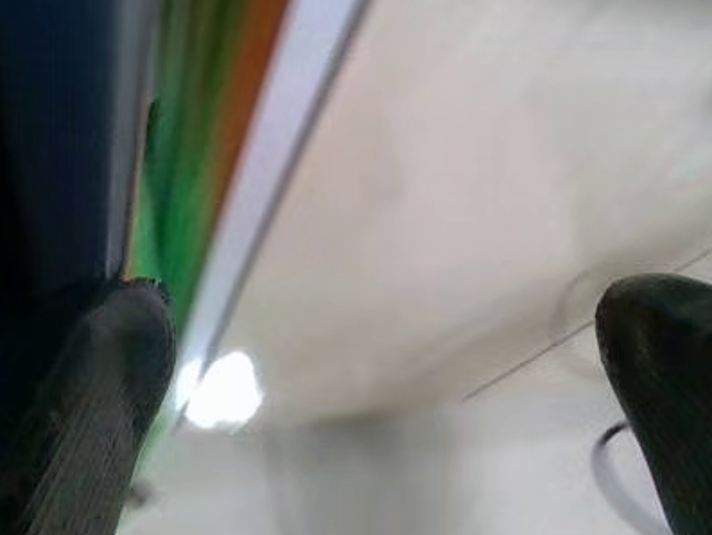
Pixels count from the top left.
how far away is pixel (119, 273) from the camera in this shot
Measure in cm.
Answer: 9.6 centimeters.
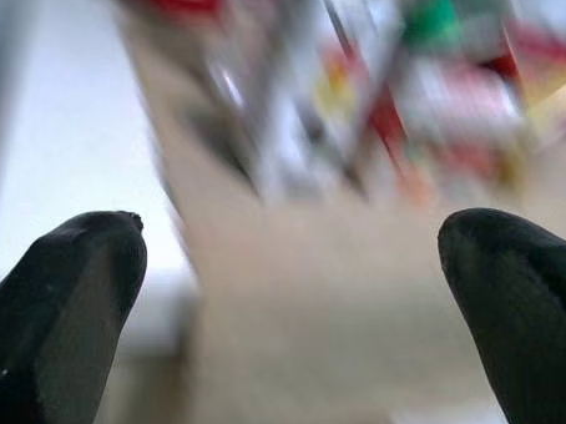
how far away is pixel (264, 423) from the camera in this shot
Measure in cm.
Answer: 20.8 centimeters.
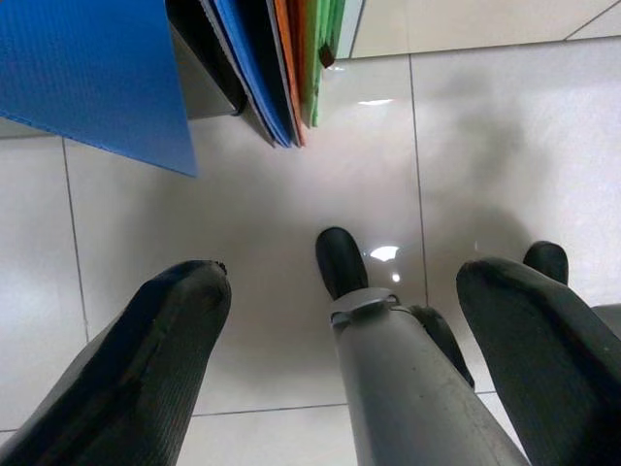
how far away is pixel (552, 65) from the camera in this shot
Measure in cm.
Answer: 62.4 centimeters.
